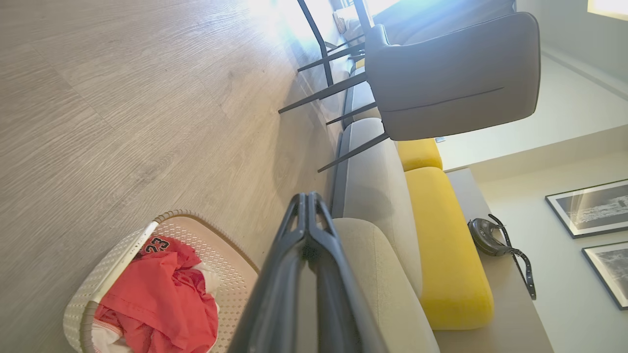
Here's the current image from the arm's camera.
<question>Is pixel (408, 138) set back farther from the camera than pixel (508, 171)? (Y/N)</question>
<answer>N</answer>
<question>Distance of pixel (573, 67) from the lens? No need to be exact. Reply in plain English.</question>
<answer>About 9 ft from the camera.</answer>
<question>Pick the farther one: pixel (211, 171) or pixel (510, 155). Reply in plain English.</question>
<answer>Farther: pixel (510, 155)</answer>
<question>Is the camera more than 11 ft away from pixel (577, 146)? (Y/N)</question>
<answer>N</answer>
